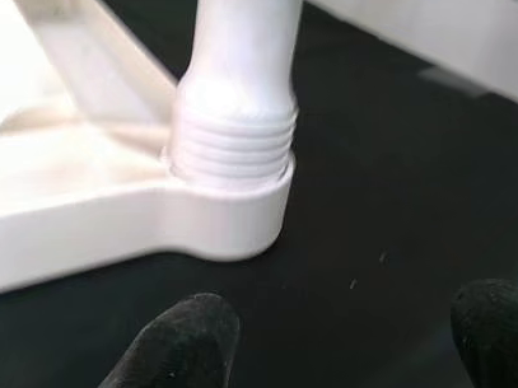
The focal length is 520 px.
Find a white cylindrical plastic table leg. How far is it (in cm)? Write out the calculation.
Position in the image: (236, 107)
Endpoints: (193, 55), (290, 71)
Span in the image = √((290 − 193)² + (71 − 55)²) = 98 px
Physical span ≈ 3.9 cm
Depth = focal length × physical span ÷ span in the image = 520 × 3.9 ÷ 98 = 20.7 cm
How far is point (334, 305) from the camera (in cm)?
22.5
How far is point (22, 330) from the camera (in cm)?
19.6
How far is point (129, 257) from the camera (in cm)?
22.9
